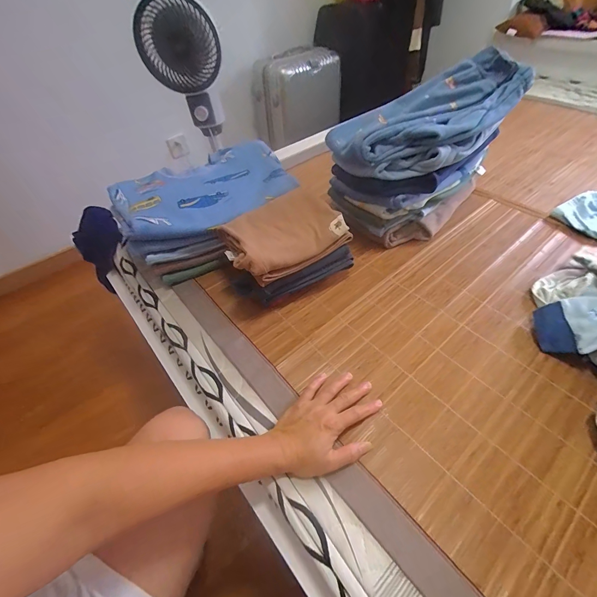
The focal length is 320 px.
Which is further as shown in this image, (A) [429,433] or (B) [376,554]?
(A) [429,433]

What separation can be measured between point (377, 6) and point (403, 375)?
1531 millimetres

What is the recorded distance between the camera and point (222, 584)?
687mm

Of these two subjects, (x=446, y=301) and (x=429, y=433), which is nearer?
(x=429, y=433)

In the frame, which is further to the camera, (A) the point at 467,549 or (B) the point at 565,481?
(B) the point at 565,481

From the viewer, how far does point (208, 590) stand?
68.1cm

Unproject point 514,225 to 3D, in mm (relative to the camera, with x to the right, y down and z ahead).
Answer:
(478, -161, 711)

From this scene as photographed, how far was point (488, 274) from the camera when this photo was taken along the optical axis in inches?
24.26

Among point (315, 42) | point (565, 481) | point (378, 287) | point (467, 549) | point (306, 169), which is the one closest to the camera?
point (467, 549)

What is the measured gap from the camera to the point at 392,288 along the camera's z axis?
60.7cm

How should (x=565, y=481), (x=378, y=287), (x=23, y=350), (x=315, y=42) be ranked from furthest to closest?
(x=315, y=42) → (x=23, y=350) → (x=378, y=287) → (x=565, y=481)

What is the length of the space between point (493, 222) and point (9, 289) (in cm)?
159.5

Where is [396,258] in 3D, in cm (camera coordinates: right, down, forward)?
(20.0, -8.1, 65.7)

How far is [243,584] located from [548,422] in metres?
0.682

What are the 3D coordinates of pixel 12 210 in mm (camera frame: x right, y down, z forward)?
(-836, -256, 942)

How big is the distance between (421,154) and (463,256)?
0.732 feet

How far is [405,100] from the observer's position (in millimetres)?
642

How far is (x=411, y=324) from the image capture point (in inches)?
21.78

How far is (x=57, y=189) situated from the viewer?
3.074ft

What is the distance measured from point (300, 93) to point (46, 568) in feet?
5.207

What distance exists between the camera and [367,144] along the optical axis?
21.77 inches

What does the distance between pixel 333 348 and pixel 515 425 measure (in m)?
0.269

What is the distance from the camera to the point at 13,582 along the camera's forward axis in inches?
8.77
